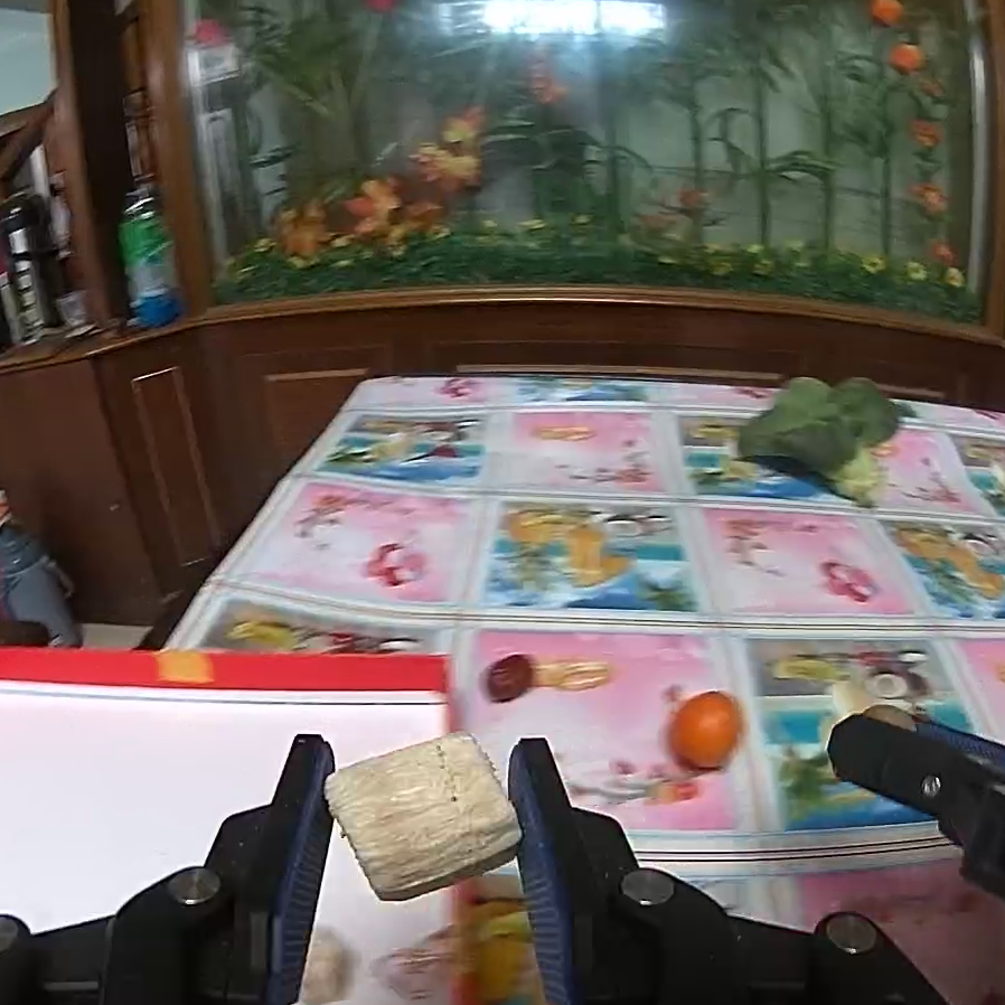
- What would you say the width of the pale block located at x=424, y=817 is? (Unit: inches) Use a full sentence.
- Measured across, the pale block located at x=424, y=817 comes to 1.0 in.
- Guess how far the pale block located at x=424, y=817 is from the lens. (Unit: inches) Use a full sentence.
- Judging by eye, the pale block located at x=424, y=817 is 4.0 in from the camera.
